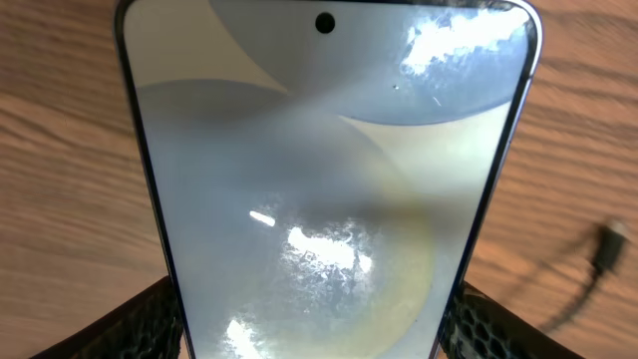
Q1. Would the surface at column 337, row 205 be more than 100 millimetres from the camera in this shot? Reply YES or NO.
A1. NO.

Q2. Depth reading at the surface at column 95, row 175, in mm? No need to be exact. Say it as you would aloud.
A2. One hundred forty-two millimetres.

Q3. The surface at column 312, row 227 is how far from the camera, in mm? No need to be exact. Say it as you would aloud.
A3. Seventy-five millimetres.

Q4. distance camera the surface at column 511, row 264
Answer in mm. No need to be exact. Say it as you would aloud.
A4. One hundred eighty-five millimetres.

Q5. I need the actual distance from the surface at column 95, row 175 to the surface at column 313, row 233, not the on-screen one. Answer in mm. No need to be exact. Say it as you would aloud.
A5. One hundred nineteen millimetres.

